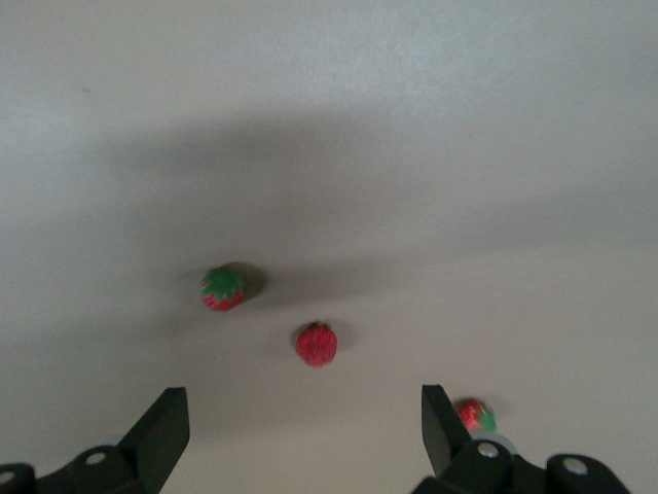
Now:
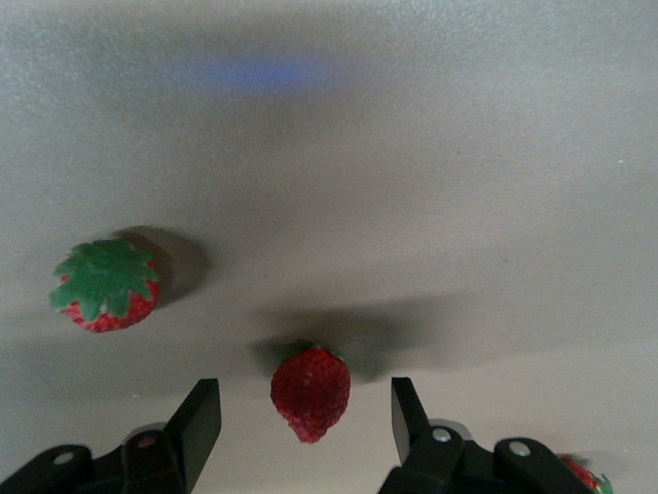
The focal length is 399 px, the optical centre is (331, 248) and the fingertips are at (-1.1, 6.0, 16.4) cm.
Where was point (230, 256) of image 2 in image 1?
[277, 276]
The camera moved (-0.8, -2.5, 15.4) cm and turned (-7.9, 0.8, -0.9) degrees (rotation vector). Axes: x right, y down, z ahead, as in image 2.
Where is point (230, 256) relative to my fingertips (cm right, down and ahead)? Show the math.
In image 1: (277, 276)
Lens distortion: small
With the camera's turn undone = (277, 276) rotated by (7.9, -0.8, 0.9) degrees = (271, 220)
Disparity in x = 271 - 230 = 41 px
Pixels from centre = 271 - 331 = -60 px
Depth = (focal length * move right - pixels from centre * move ahead) / disparity = (399 * (-0.8) - (-60) * 15.4) / 41 = (-319.2 - (-924)) / 41 = 604.8 / 41 = 14.8 cm
Right of the camera = (x - centre x) * depth / focal length = (230 - 331) * 14.8 / 399 = -3.7 cm
Down from the camera = (y - centre y) * depth / focal length = (256 - 248) * 14.8 / 399 = 0.3 cm
From the fingertips = (right, down, depth) - fingertips = (-3.7, 0.3, 14.8) - (-1.1, 6.0, 16.4) = (-2.6, -5.7, -1.6) cm
Between the fingers? no
